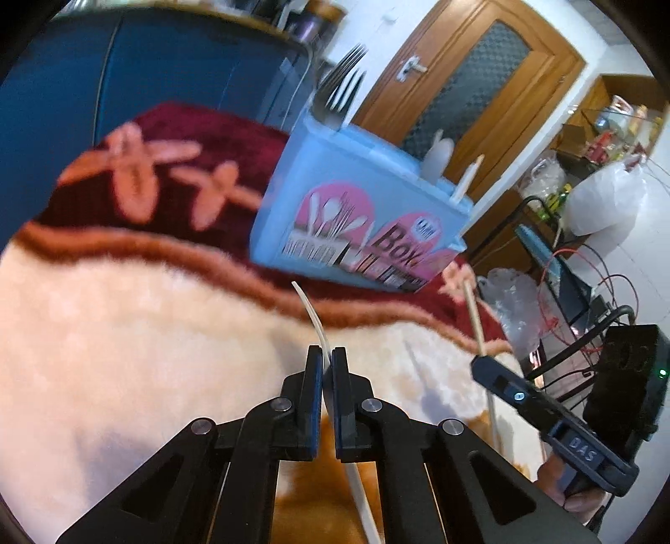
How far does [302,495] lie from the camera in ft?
0.336

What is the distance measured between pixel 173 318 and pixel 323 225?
0.369 feet

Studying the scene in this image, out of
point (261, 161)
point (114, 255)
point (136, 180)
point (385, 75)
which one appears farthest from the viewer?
point (385, 75)

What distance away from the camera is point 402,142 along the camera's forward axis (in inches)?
47.67

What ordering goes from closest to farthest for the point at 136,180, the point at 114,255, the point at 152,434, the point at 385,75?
1. the point at 152,434
2. the point at 114,255
3. the point at 136,180
4. the point at 385,75

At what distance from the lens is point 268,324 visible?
15.9 centimetres

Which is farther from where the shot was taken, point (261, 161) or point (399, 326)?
point (261, 161)

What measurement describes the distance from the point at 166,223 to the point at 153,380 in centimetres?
12.0

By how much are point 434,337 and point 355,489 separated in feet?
0.559

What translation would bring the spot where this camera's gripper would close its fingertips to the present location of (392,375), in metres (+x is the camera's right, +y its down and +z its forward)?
(0.047, 0.032, 0.052)

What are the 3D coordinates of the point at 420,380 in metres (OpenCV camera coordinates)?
(0.074, 0.076, 0.193)

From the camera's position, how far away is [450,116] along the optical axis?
3.417ft

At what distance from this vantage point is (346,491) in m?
0.113

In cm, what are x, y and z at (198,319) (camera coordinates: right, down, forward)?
(-7.6, 1.9, 13.6)

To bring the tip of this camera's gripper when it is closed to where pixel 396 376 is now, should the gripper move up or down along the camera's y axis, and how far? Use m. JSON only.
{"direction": "down", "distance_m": 0.033}

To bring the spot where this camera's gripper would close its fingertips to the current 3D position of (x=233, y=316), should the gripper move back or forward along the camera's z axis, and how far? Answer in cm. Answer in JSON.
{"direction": "forward", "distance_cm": 1.9}

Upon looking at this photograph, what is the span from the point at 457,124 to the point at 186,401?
60.06 inches

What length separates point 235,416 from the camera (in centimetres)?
11.5

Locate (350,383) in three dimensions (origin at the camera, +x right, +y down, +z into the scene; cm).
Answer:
(0.8, 3.7, 9.3)

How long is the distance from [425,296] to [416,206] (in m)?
0.136

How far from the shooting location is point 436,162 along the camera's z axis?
19.0cm

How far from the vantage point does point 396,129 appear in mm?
1167

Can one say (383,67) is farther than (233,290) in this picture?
Yes

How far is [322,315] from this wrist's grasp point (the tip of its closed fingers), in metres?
0.057

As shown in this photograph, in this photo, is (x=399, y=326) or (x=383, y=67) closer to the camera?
(x=399, y=326)

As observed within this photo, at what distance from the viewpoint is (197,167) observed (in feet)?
0.719

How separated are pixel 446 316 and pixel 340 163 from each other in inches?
8.40
